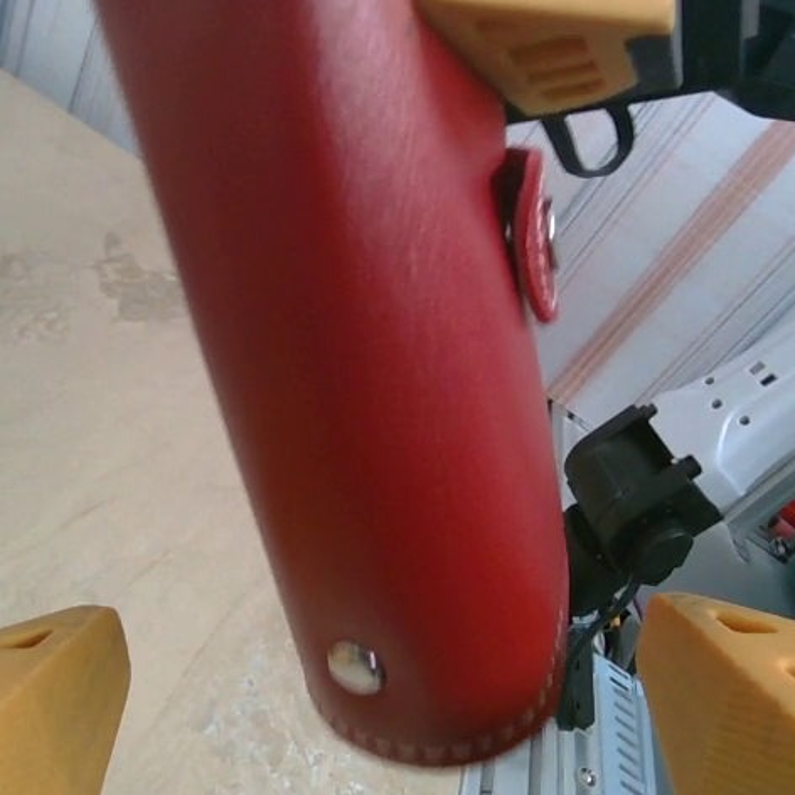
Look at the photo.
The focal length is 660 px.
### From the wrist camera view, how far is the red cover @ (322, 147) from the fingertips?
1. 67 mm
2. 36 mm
1

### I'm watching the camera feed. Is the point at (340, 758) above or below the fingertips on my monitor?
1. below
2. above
1

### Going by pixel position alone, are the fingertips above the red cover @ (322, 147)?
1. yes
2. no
2

